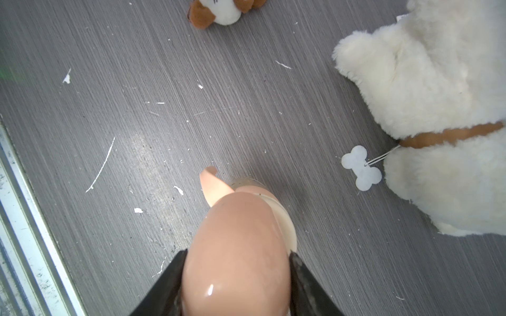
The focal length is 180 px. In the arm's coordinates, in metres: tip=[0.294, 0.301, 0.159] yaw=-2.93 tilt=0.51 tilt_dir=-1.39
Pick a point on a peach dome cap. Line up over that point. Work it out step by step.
Peach dome cap: pixel (235, 232)
Going straight down, the gripper lands at: (244, 260)
Offset right in the picture ~ -0.005 m
Offset up in the picture ~ 0.019 m
Picture right, in the arm's axes = (cos(yaw), sin(yaw)) = (cos(-2.93), sin(-2.93)) = (-0.978, -0.210)
Picture up, in the arm's axes = (-sin(yaw), cos(yaw)) = (0.210, -0.978)
Move = offset right * picture right + offset up * picture up = -0.005 * (-0.978, -0.210) + 0.019 * (0.210, -0.978) = (0.009, -0.018) m
Target = tip + move = (0.294, 0.301) + (0.009, -0.018) = (0.303, 0.283) m
Distance to move = sqrt(0.009**2 + (-0.018)**2) = 0.02012 m
Lined up before the move (within 0.02 m)? 0.02012 >= 0.02, so no
